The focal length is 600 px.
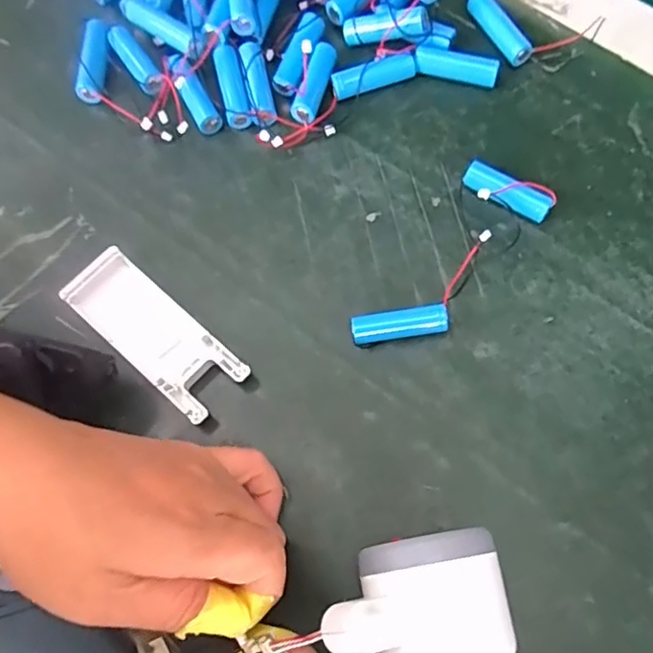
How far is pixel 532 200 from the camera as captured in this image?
0.327 meters

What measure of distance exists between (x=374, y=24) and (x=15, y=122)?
0.221 meters

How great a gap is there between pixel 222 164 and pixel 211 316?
0.095 meters

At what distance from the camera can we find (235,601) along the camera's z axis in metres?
0.234

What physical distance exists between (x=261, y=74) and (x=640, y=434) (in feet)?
0.987

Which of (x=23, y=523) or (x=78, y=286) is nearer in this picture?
(x=23, y=523)

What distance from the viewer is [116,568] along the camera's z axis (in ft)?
0.675

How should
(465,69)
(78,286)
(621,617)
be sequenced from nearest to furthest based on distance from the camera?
(621,617) → (78,286) → (465,69)

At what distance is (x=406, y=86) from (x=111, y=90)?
0.574 feet

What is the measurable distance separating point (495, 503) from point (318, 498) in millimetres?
88

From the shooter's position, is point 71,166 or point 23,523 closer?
point 23,523

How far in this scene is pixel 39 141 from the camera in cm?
38.5

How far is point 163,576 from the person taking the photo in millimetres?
215

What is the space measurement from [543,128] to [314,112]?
13.3 cm

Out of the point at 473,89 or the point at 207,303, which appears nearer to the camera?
the point at 207,303

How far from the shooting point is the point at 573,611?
0.867ft

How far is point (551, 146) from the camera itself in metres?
0.354

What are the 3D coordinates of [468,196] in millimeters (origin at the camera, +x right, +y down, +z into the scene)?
(82, -72, 348)

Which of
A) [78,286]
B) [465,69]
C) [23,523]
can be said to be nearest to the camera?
[23,523]

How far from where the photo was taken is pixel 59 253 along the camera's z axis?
0.356 metres

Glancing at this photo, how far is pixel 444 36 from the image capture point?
370 mm

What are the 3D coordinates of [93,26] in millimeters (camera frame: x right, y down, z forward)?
(-135, -173, 389)

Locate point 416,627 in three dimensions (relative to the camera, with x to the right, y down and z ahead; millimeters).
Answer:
(35, 116, 219)
